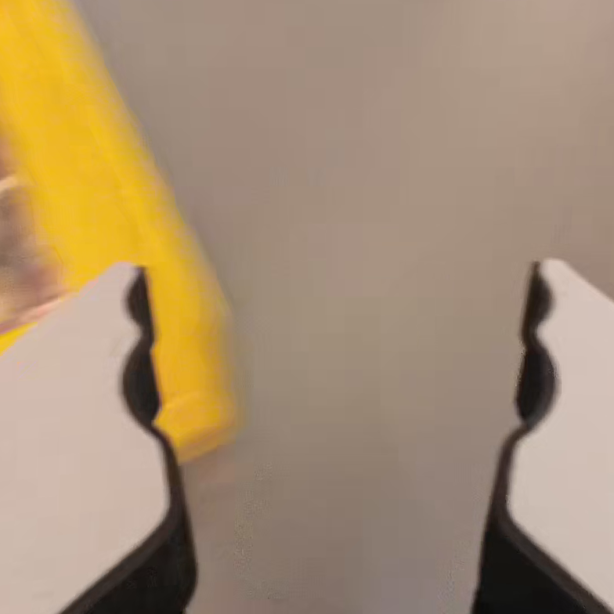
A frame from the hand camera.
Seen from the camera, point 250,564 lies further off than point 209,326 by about 5.8 cm.
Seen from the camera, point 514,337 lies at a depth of 29.5 cm.
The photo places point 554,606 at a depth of 6.5 cm.
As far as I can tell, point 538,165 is 34.4 cm from the camera.
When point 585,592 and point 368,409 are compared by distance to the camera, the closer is point 585,592.
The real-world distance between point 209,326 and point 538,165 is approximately 23.9 cm.
